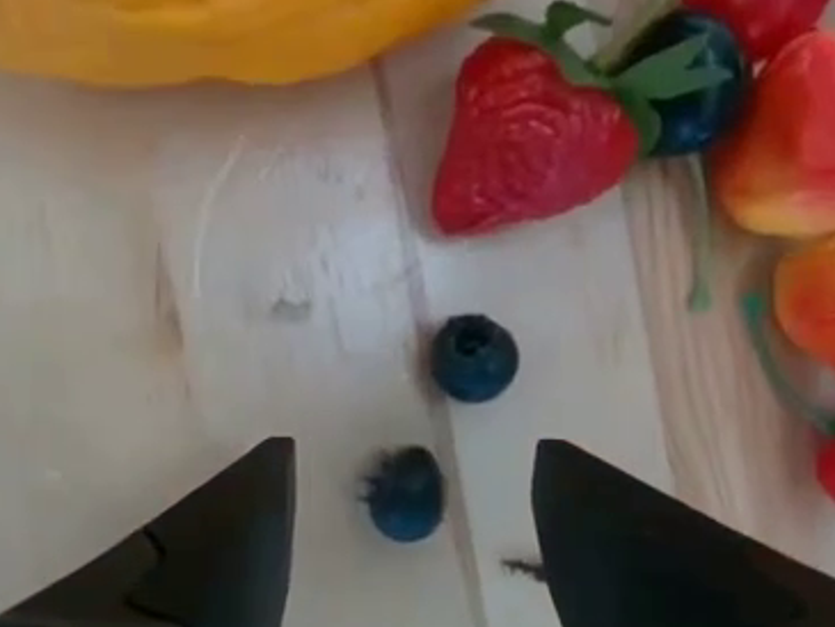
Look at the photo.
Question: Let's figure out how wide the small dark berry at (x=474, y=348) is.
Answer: It's about 0.015 m across.

